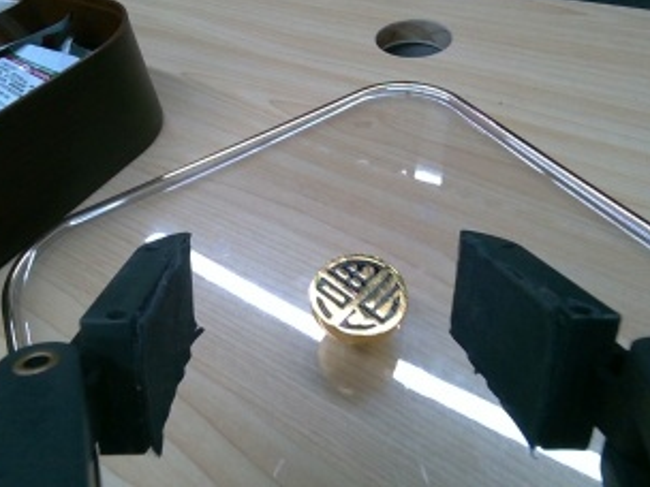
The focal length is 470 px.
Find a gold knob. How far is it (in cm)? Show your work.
Location: (360, 295)
Opposite edges: (311, 299), (407, 299)
Size in the image = 407 - 311 = 96 px
True size ≈ 3.2 cm
Depth = focal length · true size / size in the image = 470 · 3.2 / 96 = 15.7 cm
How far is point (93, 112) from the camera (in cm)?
23.1
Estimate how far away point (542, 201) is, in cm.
21.3
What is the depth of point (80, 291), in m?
0.210
